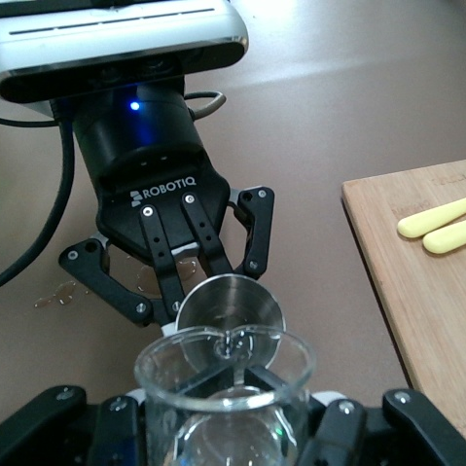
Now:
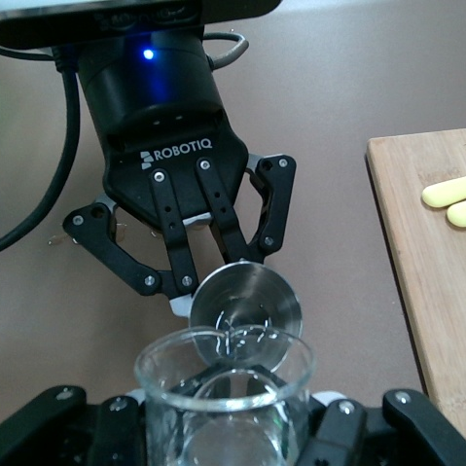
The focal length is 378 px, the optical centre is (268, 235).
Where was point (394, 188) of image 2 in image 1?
[370, 224]
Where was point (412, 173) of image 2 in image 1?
[386, 209]
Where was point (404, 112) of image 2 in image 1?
[374, 157]
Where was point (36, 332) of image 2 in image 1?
[19, 397]
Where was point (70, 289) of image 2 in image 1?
[56, 350]
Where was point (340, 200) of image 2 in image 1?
[321, 241]
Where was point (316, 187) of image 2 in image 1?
[297, 231]
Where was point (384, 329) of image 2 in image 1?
[376, 361]
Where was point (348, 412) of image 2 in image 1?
on the gripper
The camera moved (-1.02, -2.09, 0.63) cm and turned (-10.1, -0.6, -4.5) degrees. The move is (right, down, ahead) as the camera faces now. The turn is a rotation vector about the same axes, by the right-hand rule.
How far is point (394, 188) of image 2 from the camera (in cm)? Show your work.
In image 1: (370, 224)
Lens distortion: small
Without the rotation = (370, 224) rotated by (10.1, 0.6, 4.5) degrees = (379, 165)
Disparity in y = 165 - 188 = -23 px
Pixels from centre = 165 - 235 = -70 px
Depth = (focal length * move down - pixels from centre * move ahead) / disparity = (378 * (-2.09) - (-70) * 0.63) / (-23) = (-790.02 - (-44.1)) / (-23) = -745.92 / (-23) = 32.4 cm
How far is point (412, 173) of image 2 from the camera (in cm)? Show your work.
In image 1: (386, 209)
Lens distortion: small
Without the rotation = (386, 209) rotated by (10.1, 0.6, 4.5) degrees = (398, 150)
Disparity in y = 150 - 173 = -23 px
Pixels from centre = 150 - 235 = -85 px
Depth = (focal length * move down - pixels from centre * move ahead) / disparity = (378 * (-2.09) - (-85) * 0.63) / (-23) = (-790.02 - (-53.55)) / (-23) = -736.47 / (-23) = 32.0 cm
